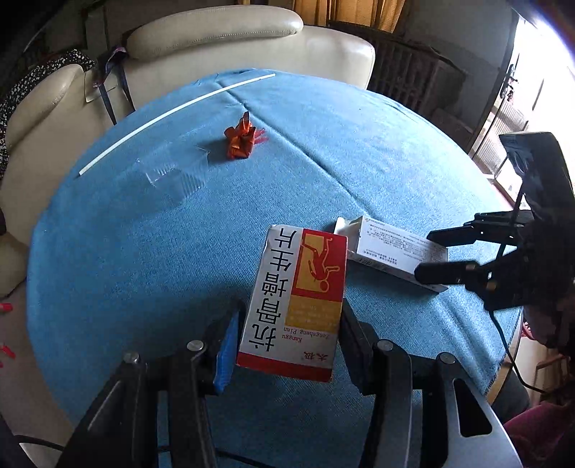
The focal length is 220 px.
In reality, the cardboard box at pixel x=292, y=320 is 46 millimeters wide.
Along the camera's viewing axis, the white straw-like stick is 320 millimeters out.
